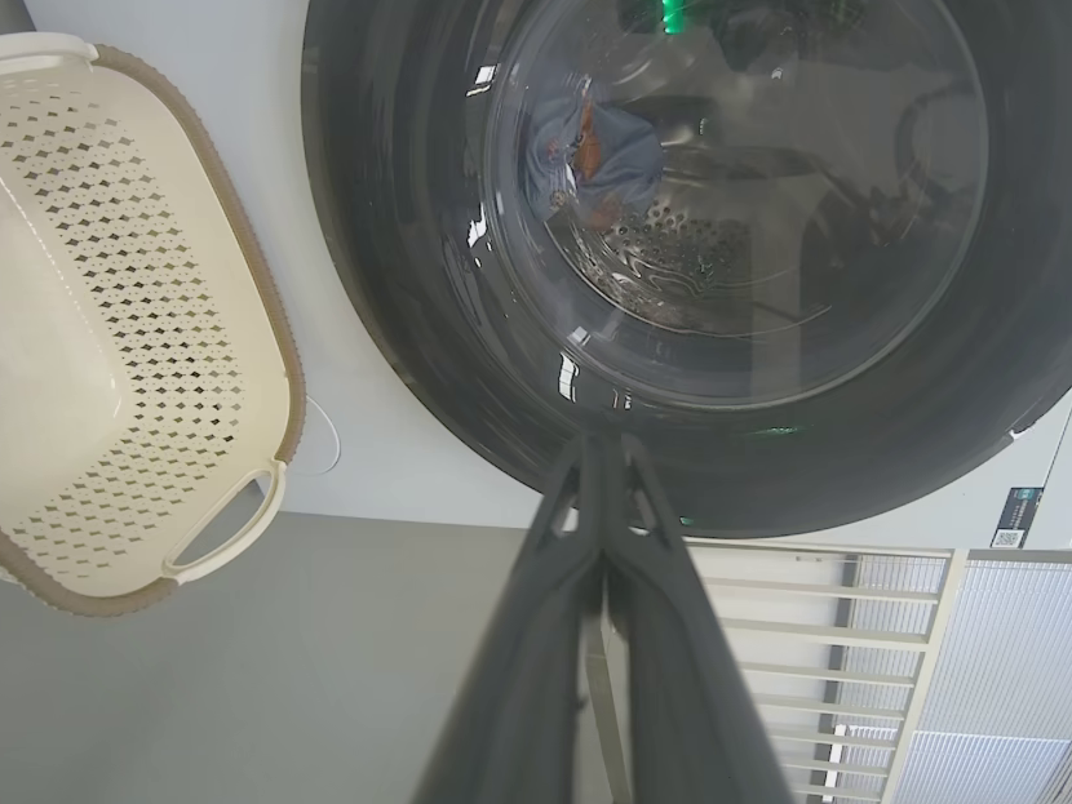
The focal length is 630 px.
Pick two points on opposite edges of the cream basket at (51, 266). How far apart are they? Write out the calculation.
Actual span ≈ 29.2 cm
Endpoints: (51, 32), (51, 604)
Span in pixels = 604 − 32 = 572 px
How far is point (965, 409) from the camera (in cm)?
37.1
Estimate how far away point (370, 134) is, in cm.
33.8
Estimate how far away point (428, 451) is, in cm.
50.9
